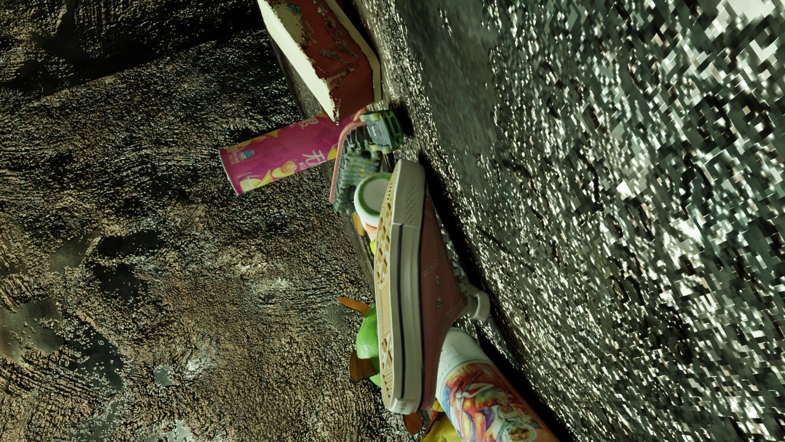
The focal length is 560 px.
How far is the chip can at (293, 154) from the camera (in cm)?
81.4
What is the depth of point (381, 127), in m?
0.565
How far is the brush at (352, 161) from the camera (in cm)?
74.1
